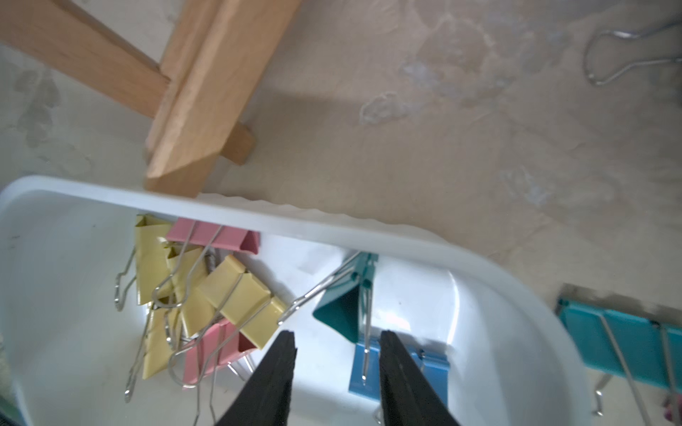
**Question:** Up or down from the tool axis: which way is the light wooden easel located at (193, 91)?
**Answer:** Up

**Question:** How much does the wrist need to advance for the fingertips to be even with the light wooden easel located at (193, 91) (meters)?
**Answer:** 0.03 meters

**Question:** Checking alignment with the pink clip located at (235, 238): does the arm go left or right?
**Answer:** Left

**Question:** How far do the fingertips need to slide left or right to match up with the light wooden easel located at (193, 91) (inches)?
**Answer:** Left: 2 inches

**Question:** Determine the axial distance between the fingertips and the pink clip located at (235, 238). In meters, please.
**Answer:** 0.06 meters

